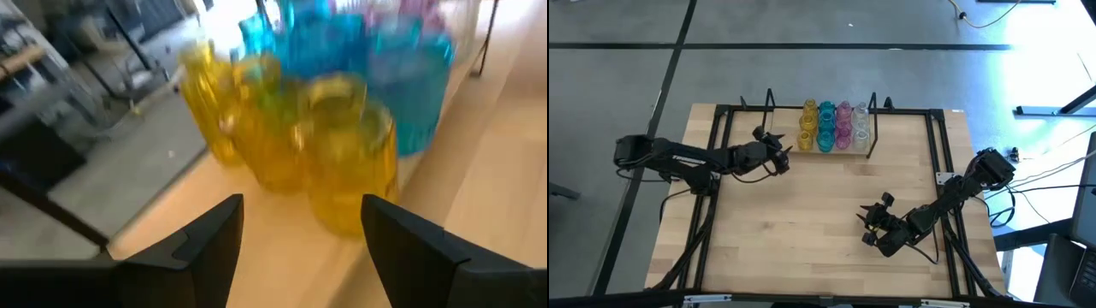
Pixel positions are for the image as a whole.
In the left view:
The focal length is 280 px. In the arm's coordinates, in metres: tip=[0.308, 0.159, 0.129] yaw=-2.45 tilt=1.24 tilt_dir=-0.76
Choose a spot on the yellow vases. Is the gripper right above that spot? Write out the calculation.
Yellow vases: pixel (343, 163)
Spot straight below the gripper: (339, 298)
Error right in the image ~ 0.021 m
Error up in the image ~ 0.042 m
Image right, in the arm's axes = (cos(yaw), sin(yaw)) = (cos(-2.45), sin(-2.45)) = (-0.770, -0.638)
Image up, in the arm's axes = (-sin(yaw), cos(yaw)) = (0.638, -0.770)
Move = error right * image right + error up * image up = 0.021 * (-0.770, -0.638) + 0.042 * (0.638, -0.770) = (0.011, -0.046) m
Target = tip + move = (0.308, 0.159) + (0.011, -0.046) = (0.319, 0.113) m
Length of the move = sqrt(0.011**2 + (-0.046)**2) = 0.047 m
Lined up (within 0.02 m)? 0.047 >= 0.02, so no
